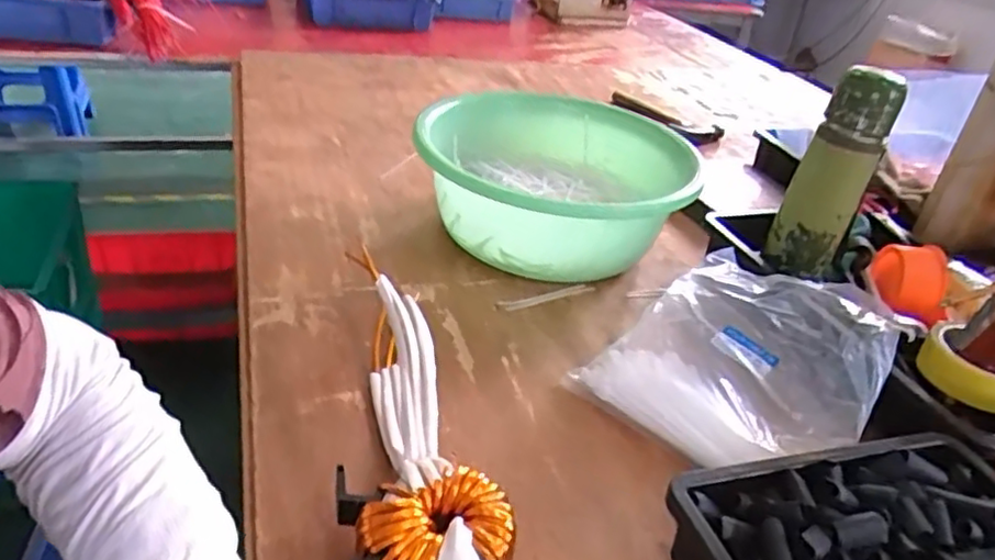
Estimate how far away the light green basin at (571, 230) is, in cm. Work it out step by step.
Edges: (413, 145), (702, 174)
Real size ≈ 33.1 cm
Size in pixels = √((702 − 413)² + (174 − 145)²) = 290 px
Focal length ≈ 710 px
Depth = focal length × real size ÷ size in pixels = 710 × 33.1 ÷ 290 = 81.0 cm
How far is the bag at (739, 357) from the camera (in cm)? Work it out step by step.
Edges: (645, 308), (859, 440)
Real size ≈ 21.4 cm
Size in pixels = √((859 − 645)² + (440 − 308)²) = 251 px
Depth = focal length × real size ÷ size in pixels = 710 × 21.4 ÷ 251 = 60.5 cm
